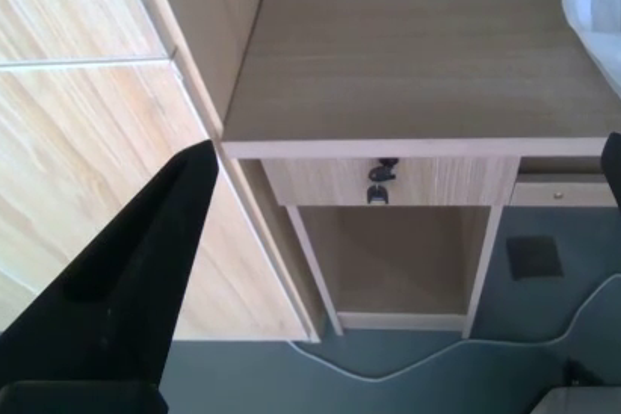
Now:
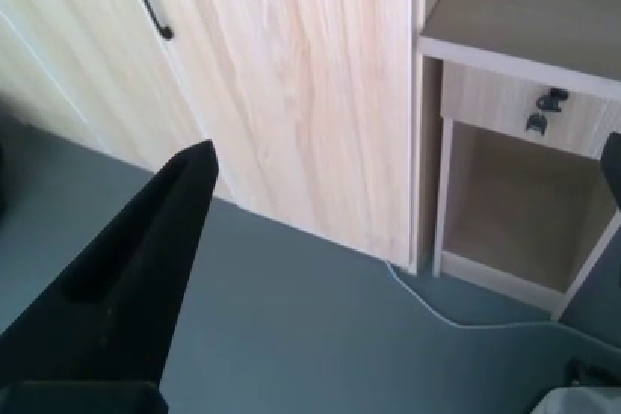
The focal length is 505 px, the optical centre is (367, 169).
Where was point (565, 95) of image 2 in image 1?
[396, 161]
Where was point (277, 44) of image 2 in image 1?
[64, 183]
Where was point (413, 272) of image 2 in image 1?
[316, 340]
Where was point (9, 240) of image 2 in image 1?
out of view
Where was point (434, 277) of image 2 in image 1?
[338, 336]
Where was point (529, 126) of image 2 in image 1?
[370, 197]
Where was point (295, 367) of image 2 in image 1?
out of view
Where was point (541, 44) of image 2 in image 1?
[354, 117]
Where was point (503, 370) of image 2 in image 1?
[434, 410]
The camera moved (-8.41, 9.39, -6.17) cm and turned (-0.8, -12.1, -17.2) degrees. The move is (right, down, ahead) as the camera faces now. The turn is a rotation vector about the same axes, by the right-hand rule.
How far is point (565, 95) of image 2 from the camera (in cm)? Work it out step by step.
Same point in image 1: (396, 161)
Lens distortion: small
Without the rotation = (396, 161) rotated by (0.8, 12.1, 17.2) degrees = (507, 179)
Parallax in y = 179 - 95 = 84 px
Pixels from centre = 179 - 169 = 10 px
Depth = (focal length × move down - pixels from centre × move ahead) / parallax = (505 × 9.39 - 10 × (-6.17)) / 84 = (4741.95 - (-61.7)) / 84 = 4803.65 / 84 = 57.2 cm
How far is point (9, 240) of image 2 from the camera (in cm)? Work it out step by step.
Same point in image 1: out of view, so can't triangulate
Depth ≈ 116.3 cm
